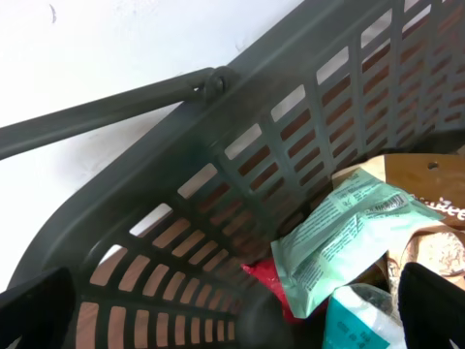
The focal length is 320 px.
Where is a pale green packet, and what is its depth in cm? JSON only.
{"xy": [367, 217], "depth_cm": 23.4}
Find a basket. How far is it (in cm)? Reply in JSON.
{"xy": [339, 95], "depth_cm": 20.9}
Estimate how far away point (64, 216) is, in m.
0.160
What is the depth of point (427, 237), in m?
0.242
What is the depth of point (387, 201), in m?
0.233
